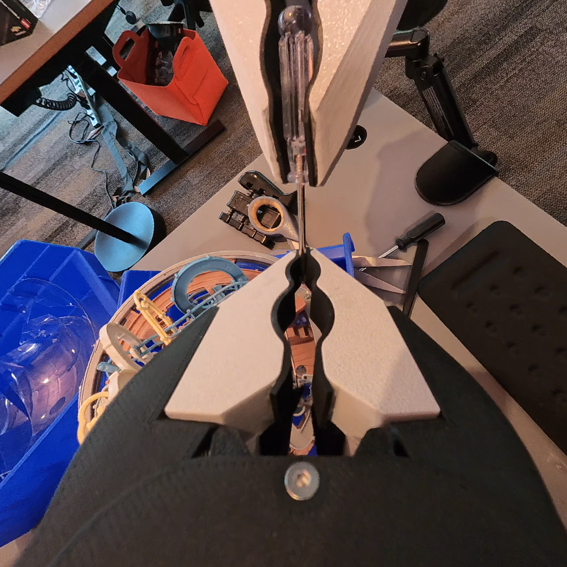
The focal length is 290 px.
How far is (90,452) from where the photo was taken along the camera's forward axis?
0.060 m

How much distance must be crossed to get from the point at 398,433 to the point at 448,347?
23.4cm

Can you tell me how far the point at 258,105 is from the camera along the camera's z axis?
0.097 m

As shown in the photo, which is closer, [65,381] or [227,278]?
[227,278]

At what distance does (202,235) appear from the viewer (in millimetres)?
391

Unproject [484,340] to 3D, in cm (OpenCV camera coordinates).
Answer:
(17.1, 4.8, 23.0)

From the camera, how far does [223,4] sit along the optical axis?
0.304ft

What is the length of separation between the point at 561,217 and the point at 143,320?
4.016 ft

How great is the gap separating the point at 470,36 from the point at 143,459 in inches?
68.31

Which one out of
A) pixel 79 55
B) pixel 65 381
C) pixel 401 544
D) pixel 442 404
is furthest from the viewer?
pixel 79 55

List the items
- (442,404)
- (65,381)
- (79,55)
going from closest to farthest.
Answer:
(442,404)
(65,381)
(79,55)

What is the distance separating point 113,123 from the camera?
184.5 cm

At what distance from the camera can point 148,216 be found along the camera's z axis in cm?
145.7

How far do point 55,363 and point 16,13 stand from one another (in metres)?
1.225

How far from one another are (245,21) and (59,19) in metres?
1.322

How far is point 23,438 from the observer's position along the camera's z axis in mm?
368

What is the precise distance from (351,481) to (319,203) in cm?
31.9

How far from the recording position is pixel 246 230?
34.8 cm

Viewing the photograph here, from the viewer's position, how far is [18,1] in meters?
0.951

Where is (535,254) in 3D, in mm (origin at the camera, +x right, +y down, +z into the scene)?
(213, -24, 223)

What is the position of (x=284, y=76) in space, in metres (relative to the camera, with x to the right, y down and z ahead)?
(0.001, -0.065, 0.090)

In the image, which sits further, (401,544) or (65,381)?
(65,381)
